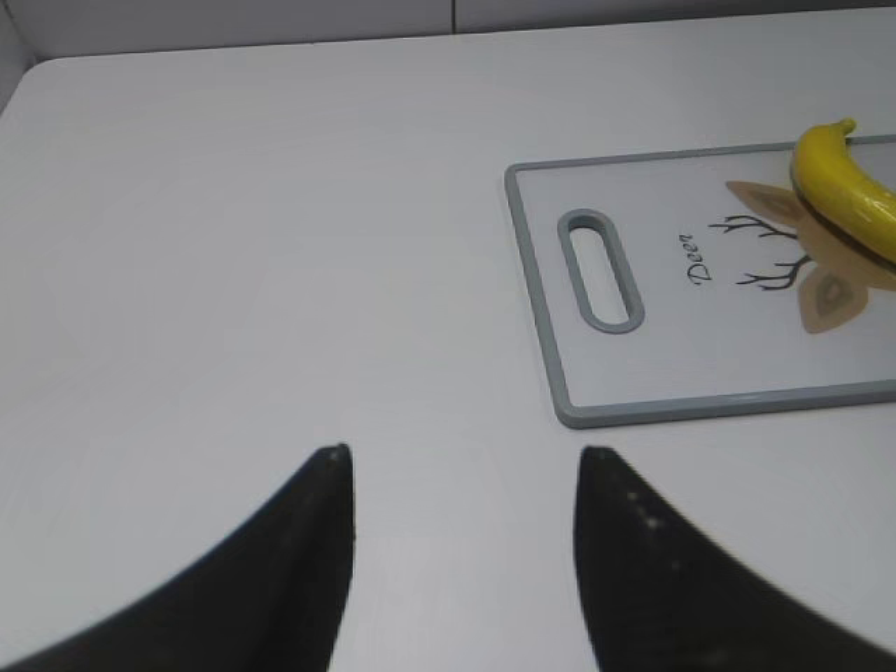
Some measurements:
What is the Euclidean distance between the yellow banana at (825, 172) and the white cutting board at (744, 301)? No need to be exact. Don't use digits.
five inches
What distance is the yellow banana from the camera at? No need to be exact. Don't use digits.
eighteen inches
